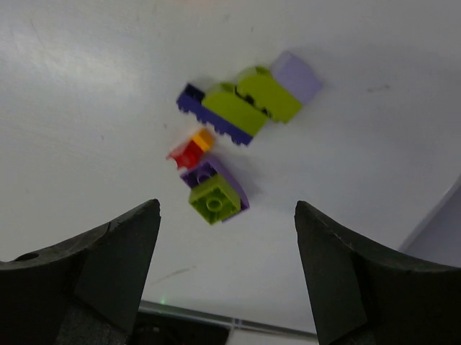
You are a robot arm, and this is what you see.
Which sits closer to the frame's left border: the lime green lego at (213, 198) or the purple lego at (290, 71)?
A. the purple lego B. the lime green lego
B.
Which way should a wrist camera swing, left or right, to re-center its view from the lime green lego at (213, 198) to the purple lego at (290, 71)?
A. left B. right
B.
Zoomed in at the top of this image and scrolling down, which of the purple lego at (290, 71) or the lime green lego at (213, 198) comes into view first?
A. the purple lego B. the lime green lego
A.
